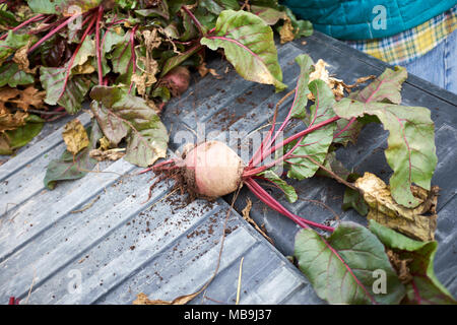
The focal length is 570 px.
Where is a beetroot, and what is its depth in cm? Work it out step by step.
Position in the image: (213, 170)
Endpoints: (185, 157), (241, 181)
Size in pixels = sqrt((241 - 185)^2 + (181 - 157)^2) = 61 px
Real size ≈ 8.3 cm
Distance = focal length * real size / size in pixels = 570 * 8.3 / 61 = 77.6 cm
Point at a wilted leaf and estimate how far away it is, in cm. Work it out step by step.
Position in the image: (401, 134)
Endpoints: (374, 81), (418, 203)
Size in pixels = sqrt((418 - 374)^2 + (203 - 81)^2) = 130 px
Real size ≈ 16.1 cm
Distance = focal length * real size / size in pixels = 570 * 16.1 / 130 = 70.6 cm
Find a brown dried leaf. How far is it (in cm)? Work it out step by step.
Position in the image: (398, 211)
Endpoints: (354, 184), (436, 226)
Size in pixels = sqrt((436 - 354)^2 + (226 - 184)^2) = 92 px
Real size ≈ 11.6 cm
Distance = focal length * real size / size in pixels = 570 * 11.6 / 92 = 71.9 cm
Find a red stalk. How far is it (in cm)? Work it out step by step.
Position in the image: (280, 207)
Endpoints: (244, 183), (331, 232)
Size in pixels = sqrt((331 - 244)^2 + (232 - 183)^2) = 100 px
Real size ≈ 13.6 cm
Distance = focal length * real size / size in pixels = 570 * 13.6 / 100 = 77.5 cm
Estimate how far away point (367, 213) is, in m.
0.741
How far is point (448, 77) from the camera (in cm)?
102.6
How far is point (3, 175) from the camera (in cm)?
87.9
